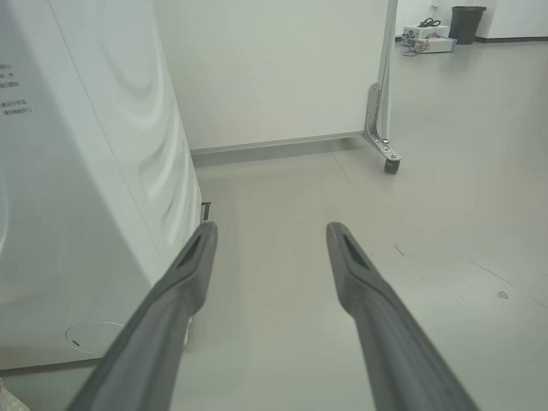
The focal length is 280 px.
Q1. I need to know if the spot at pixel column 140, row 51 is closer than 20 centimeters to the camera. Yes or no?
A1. No

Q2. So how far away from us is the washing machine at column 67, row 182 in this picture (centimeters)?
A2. 25.5

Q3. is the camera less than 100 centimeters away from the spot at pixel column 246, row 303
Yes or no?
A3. Yes

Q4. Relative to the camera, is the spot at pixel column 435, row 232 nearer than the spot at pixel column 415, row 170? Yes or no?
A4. Yes

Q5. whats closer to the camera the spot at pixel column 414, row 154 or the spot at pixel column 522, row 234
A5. spot at pixel column 522, row 234

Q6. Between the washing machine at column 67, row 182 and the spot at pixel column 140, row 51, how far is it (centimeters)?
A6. 30.5

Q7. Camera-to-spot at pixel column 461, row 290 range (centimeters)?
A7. 55.7

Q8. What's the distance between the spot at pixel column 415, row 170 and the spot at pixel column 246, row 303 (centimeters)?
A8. 72.1

